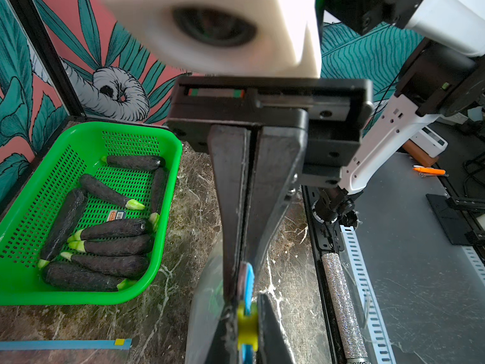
how wide would u say the green basket at [6, 274] is Approx. 10.8 inches
Checking: how far is the green basket at [6, 274] from the dark eggplant at [71, 211]? Approx. 5.4 inches
Along the viewing direction, how far away is the green basket at [6, 274]? Approx. 13.8 inches
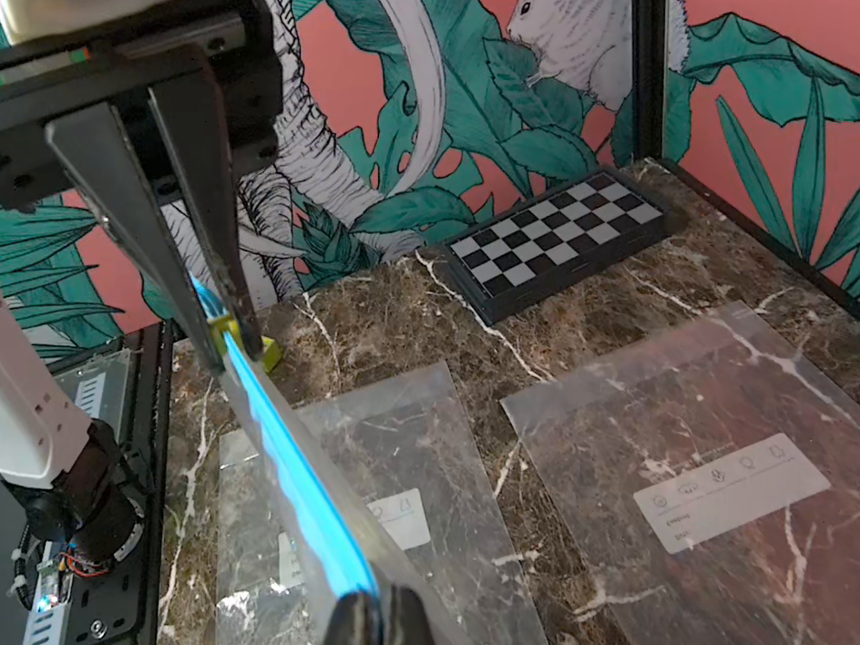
Along the viewing direction, how far away is the checkerboard at [593, 220]? Approx. 28.6 inches
